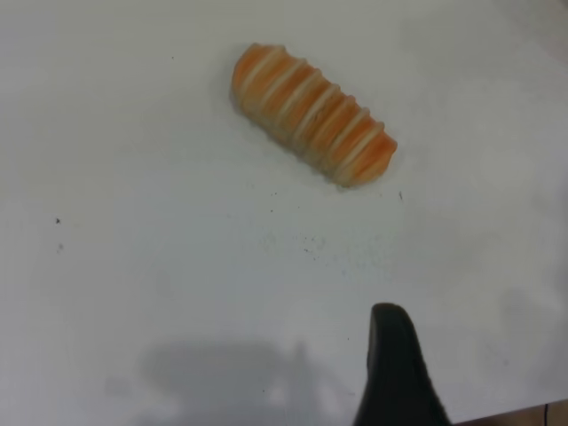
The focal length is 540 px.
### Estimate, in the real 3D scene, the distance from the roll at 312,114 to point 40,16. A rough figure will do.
24cm

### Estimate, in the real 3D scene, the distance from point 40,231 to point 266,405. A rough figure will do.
21cm

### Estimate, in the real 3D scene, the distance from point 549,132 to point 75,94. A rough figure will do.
40cm

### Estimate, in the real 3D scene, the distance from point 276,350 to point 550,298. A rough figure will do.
23cm

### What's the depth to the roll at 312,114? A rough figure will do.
41cm

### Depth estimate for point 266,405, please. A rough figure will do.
40cm

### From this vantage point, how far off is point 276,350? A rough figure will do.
41cm

